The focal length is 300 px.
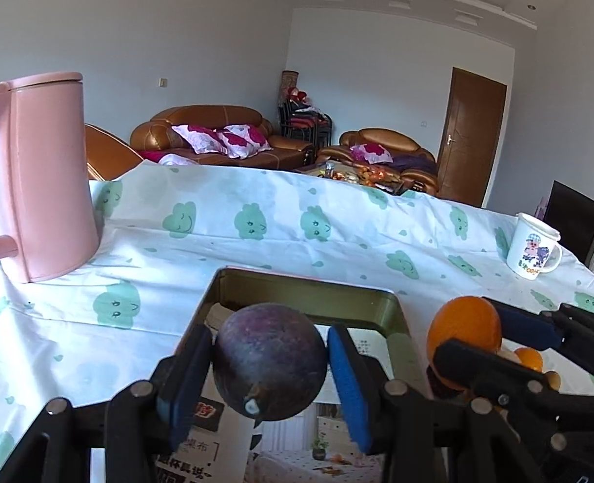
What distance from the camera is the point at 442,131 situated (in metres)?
3.778

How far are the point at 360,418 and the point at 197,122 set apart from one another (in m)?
2.988

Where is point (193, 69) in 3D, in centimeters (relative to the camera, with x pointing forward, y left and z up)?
(266.4, 105.6, 186.3)

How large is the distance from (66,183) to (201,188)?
0.195m

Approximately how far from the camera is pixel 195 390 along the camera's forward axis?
0.084 meters

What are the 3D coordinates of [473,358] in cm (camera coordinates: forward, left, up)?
(10.0, -7.3, -4.6)

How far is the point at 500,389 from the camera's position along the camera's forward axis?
0.275 feet

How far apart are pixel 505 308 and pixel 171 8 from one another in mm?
3288

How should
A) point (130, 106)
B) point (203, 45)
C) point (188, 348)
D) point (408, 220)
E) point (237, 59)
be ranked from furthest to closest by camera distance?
point (237, 59) > point (203, 45) > point (130, 106) > point (408, 220) > point (188, 348)

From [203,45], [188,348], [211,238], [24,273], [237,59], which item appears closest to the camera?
[188,348]

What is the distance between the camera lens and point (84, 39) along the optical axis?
145.7cm

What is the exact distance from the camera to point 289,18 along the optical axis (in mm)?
3865

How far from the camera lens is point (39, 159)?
0.648 feet

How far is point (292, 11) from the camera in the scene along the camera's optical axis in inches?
152.11

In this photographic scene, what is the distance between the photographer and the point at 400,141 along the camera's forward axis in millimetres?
3735

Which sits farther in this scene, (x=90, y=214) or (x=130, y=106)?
(x=130, y=106)

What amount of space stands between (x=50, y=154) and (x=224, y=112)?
315.8 centimetres

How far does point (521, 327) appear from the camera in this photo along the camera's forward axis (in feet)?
0.403

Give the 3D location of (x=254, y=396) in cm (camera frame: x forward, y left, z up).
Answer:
(8.8, 1.3, -5.1)

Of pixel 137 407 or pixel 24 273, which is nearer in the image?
pixel 137 407

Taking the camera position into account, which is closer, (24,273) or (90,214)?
(24,273)

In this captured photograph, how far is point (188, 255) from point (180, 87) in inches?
118.09

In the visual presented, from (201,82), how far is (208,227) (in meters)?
3.160
